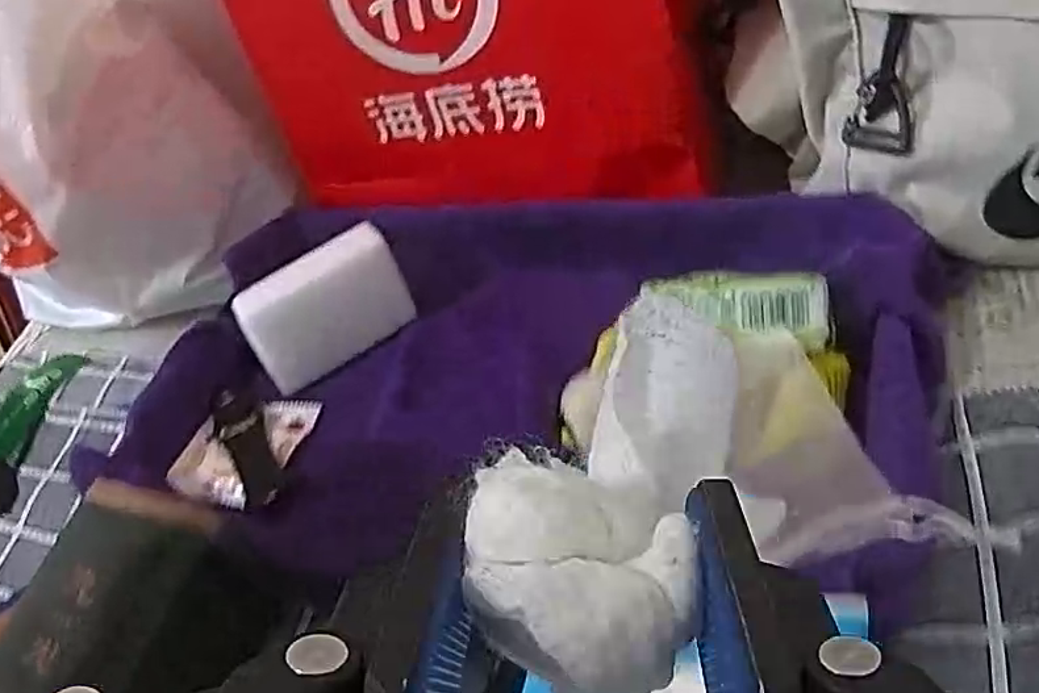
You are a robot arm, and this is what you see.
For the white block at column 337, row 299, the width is 56 mm.
